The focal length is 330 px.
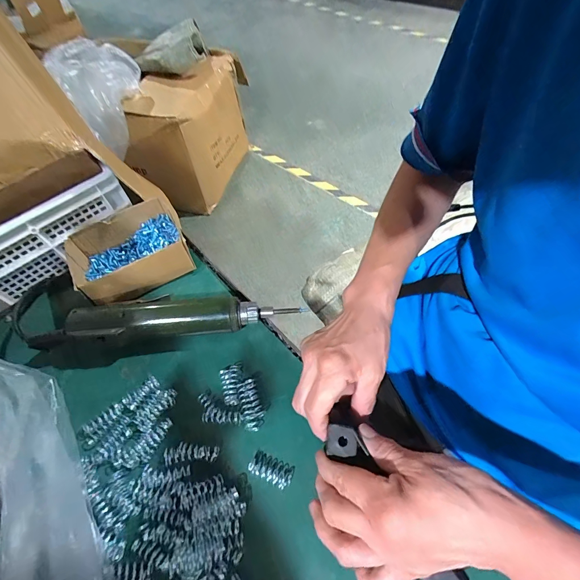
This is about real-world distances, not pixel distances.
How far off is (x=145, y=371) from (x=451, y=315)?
1.061 feet

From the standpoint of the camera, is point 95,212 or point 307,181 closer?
point 95,212

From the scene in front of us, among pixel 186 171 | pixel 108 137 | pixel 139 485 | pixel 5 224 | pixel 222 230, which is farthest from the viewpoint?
pixel 222 230

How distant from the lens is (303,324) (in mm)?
1095

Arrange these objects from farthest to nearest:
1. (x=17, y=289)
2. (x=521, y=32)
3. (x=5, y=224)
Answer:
(x=17, y=289)
(x=5, y=224)
(x=521, y=32)

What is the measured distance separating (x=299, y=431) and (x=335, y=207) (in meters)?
1.166

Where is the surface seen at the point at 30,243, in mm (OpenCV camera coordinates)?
(-512, -91, 649)

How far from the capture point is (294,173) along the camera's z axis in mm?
1489

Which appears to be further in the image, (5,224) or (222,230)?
(222,230)

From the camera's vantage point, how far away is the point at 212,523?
27.0cm

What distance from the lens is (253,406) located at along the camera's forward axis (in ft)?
1.063

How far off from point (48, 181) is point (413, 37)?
1847 millimetres

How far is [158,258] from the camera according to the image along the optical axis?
37.3 centimetres

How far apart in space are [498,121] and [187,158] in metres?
1.109

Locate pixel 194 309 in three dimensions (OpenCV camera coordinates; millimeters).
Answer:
(-103, 21, 357)

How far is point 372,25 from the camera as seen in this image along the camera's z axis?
170.4 cm

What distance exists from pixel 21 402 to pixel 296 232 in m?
1.125

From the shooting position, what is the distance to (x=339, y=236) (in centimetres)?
130.2

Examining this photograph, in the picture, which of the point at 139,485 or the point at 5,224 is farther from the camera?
the point at 5,224

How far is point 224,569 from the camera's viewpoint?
10.38 inches

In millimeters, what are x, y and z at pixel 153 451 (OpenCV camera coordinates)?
(-128, 151, 308)

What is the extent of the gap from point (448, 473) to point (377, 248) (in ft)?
0.665

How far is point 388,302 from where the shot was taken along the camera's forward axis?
0.308 m
